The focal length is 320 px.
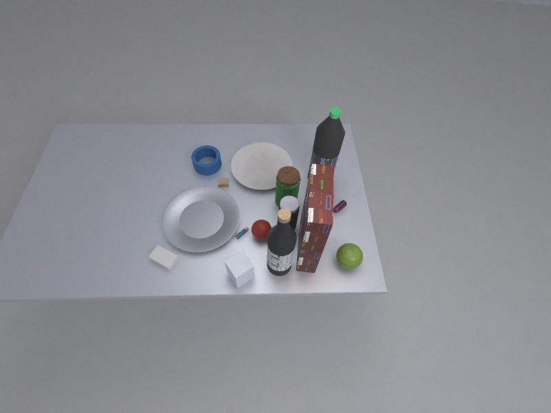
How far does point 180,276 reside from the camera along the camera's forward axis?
0.944 meters

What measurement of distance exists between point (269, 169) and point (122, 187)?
0.523m

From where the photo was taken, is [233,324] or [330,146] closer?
[330,146]

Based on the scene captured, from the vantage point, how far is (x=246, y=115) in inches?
86.43

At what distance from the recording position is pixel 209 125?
1.286 m

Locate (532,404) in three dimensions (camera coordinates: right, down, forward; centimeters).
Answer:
(107.4, 82.7, 131.7)

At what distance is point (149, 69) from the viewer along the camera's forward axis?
2439 millimetres

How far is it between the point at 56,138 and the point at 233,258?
0.900 m

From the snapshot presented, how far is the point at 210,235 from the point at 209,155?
33.6cm

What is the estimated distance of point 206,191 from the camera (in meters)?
1.096

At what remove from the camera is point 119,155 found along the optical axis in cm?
118.7

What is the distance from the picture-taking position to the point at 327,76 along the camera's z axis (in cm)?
245.8

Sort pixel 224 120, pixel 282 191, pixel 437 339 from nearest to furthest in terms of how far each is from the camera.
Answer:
pixel 282 191, pixel 437 339, pixel 224 120

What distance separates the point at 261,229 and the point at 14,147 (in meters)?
1.940

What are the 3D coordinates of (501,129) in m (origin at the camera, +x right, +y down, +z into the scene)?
(1.571, -0.535, 2.196)

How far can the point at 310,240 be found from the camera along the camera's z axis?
0.782m

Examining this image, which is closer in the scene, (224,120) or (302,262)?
(302,262)

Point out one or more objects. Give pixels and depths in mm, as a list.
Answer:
- plate [259, 164]: 1178 mm
- box [163, 257]: 952 mm
